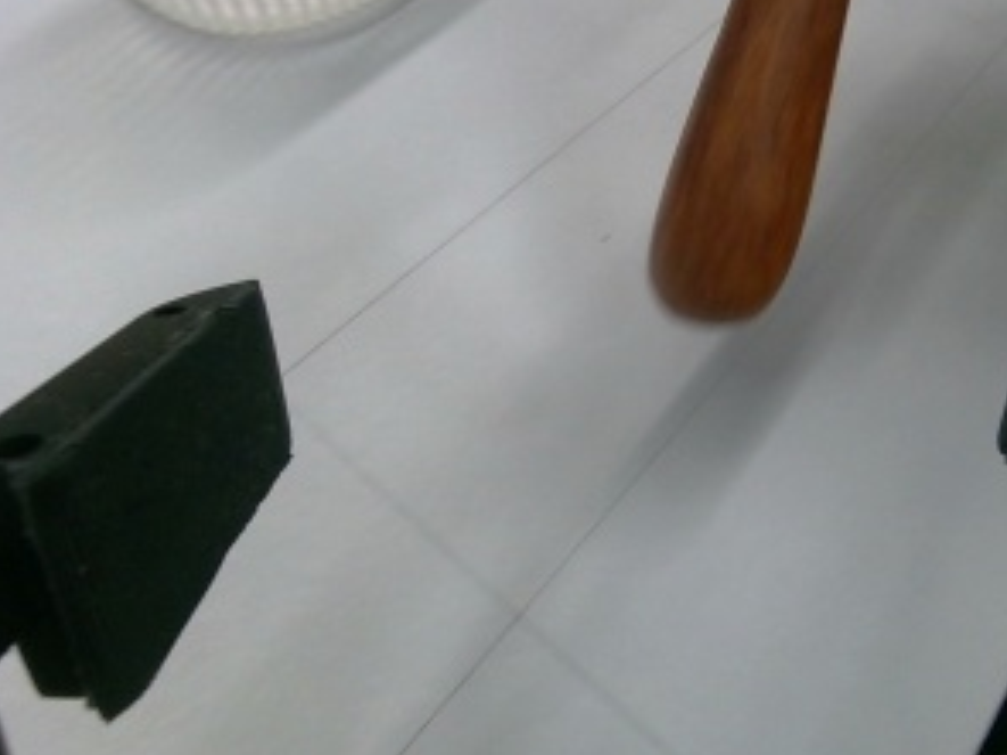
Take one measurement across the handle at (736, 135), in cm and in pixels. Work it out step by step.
Physical size ≈ 2.6 cm
Edges: (687, 123), (816, 155)
Size in the image = sqrt((816 - 687)^2 + (155 - 123)^2) = 133 px
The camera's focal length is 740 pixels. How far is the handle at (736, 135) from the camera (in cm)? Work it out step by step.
Depth = focal length * physical size / size in the image = 740 * 2.6 / 133 = 14.5 cm
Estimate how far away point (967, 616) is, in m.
0.199
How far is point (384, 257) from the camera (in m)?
0.227
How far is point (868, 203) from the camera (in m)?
0.261
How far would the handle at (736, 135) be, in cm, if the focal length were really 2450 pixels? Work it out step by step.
Depth = focal length * physical size / size in the image = 2450 * 2.6 / 133 = 47.9 cm
